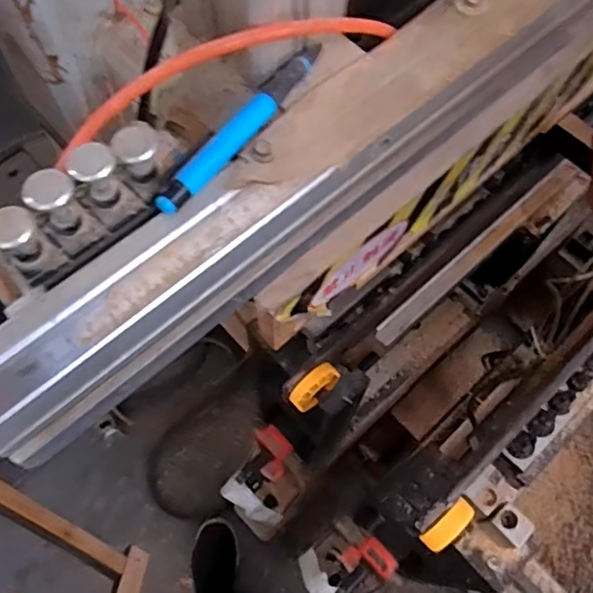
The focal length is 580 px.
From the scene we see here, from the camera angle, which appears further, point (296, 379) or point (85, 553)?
point (85, 553)

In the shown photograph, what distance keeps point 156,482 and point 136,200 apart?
133.1 centimetres

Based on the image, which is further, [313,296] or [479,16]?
[313,296]

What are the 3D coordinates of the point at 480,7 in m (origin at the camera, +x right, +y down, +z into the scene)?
(0.105, -0.165, 0.331)

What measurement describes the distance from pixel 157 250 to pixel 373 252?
23.7 centimetres

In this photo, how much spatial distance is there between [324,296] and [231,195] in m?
0.189

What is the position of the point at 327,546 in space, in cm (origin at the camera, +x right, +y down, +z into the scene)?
(6.1, 49.1, 113.6)

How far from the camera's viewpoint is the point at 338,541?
1126 mm

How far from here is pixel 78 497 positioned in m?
1.404

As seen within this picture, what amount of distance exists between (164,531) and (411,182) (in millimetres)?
1283

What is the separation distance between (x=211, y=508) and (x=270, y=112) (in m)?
1.344

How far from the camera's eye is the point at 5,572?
1.356m

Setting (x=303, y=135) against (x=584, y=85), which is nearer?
(x=303, y=135)

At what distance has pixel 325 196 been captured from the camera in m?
0.317

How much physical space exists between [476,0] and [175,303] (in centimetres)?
24.1

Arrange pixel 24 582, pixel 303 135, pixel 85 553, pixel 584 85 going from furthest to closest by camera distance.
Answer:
pixel 24 582, pixel 85 553, pixel 584 85, pixel 303 135

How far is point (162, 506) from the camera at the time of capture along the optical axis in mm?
1449

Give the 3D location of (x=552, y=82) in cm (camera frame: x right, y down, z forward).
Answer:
(22.1, -18.5, 50.0)

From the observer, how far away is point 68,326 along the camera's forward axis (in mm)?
252

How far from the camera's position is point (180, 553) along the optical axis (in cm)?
142.6

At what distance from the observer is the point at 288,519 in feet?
4.543

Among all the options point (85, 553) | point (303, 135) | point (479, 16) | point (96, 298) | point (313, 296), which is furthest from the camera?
point (85, 553)

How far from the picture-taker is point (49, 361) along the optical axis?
9.77 inches
